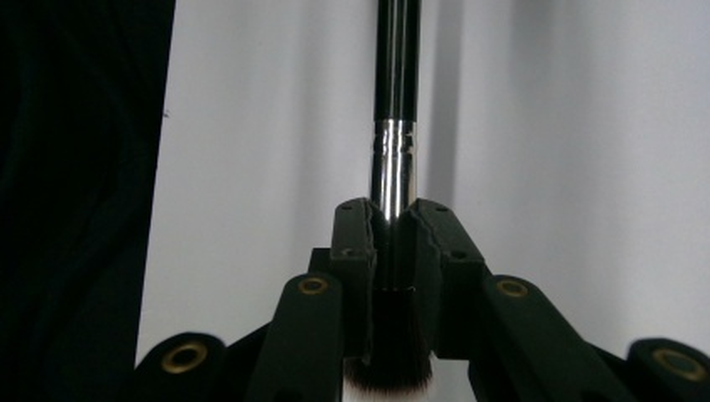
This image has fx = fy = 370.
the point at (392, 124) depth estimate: 9.8 centimetres
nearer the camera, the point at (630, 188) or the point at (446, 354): the point at (446, 354)
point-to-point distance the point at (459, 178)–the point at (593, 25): 10.8 centimetres
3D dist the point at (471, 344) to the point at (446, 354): 0.5 centimetres
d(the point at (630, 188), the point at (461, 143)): 8.4 centimetres
